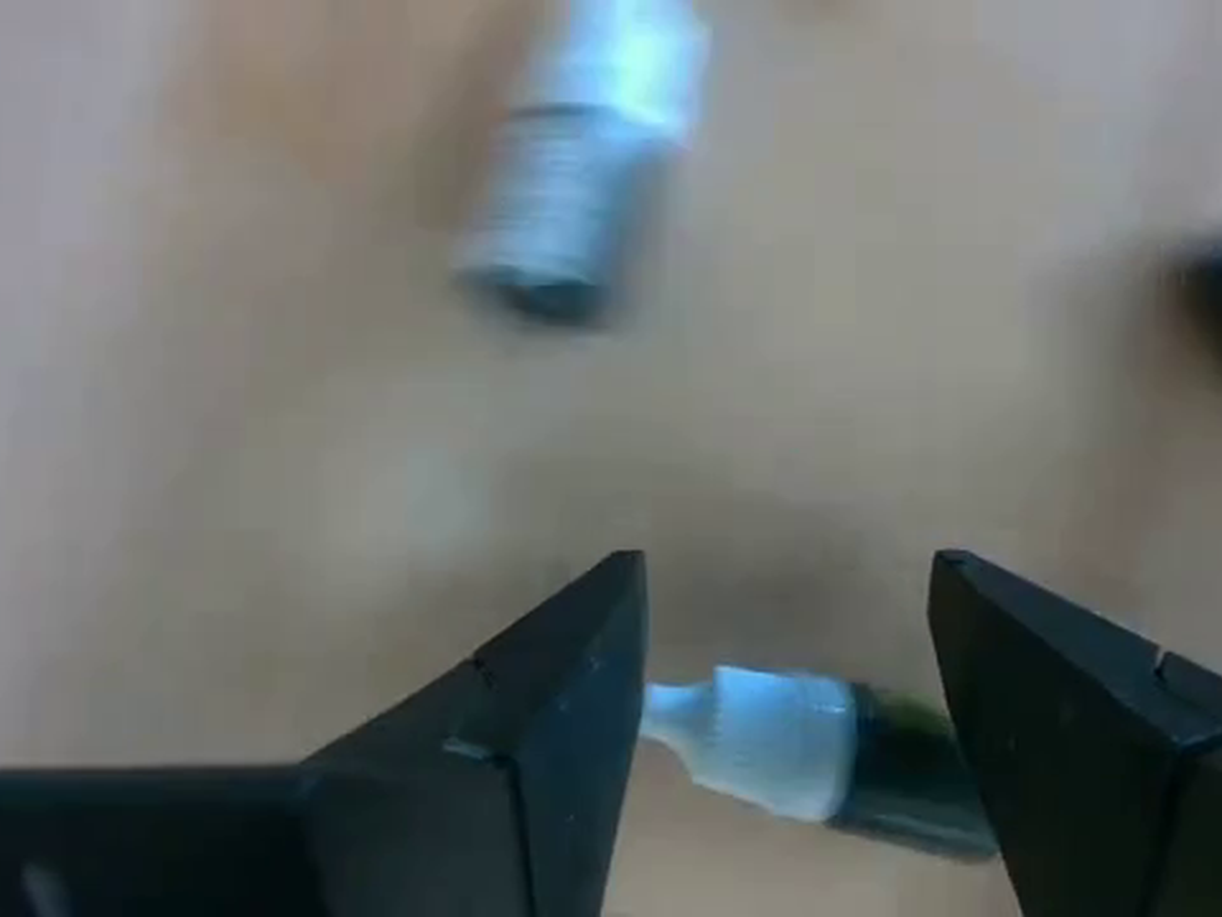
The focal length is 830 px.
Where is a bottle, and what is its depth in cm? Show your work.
Position in the image: (815, 747)
Edge pixels: (810, 820), (843, 684)
Apparent span = sqrt((843 - 810)^2 + (820 - 684)^2) = 140 px
Actual span: about 1.6 cm
Depth = focal length * actual span / apparent span = 830 * 1.6 / 140 = 9.5 cm
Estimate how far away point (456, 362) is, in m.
0.109
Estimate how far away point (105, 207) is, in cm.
10.3
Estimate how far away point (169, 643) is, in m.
0.101
